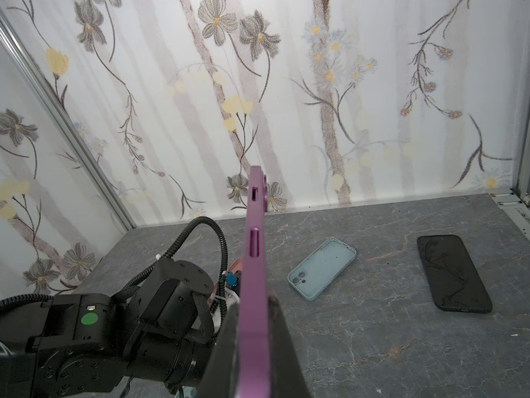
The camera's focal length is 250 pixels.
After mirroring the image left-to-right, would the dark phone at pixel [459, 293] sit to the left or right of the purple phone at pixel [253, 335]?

left

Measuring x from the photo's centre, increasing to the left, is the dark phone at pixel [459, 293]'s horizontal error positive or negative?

negative

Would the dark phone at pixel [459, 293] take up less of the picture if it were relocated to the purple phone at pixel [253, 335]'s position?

no

